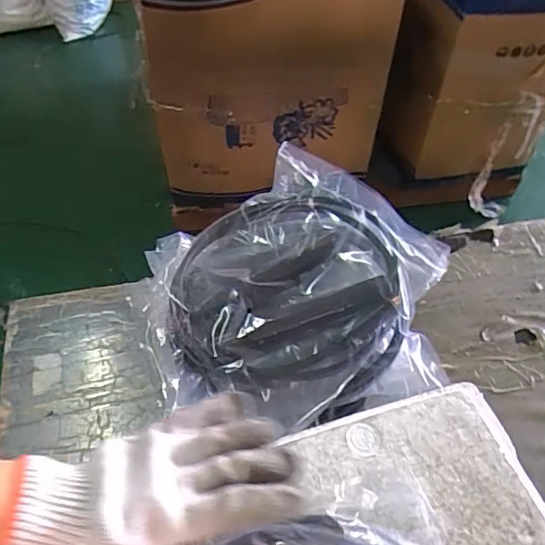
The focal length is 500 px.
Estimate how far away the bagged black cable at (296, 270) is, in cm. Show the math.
Edge pixels: (145, 256), (448, 256)
True size ≈ 32.7 cm
Size in pixels = 448 - 145 = 303 px
Depth = focal length * true size / size in pixels = 500 * 32.7 / 303 = 54.0 cm
